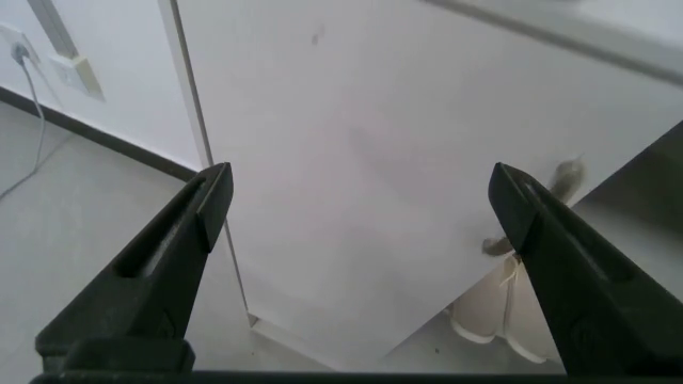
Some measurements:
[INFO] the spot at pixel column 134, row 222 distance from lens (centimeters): 79.3
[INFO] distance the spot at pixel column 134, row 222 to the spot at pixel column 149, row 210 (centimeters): 4.4
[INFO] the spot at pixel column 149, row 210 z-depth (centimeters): 79.2
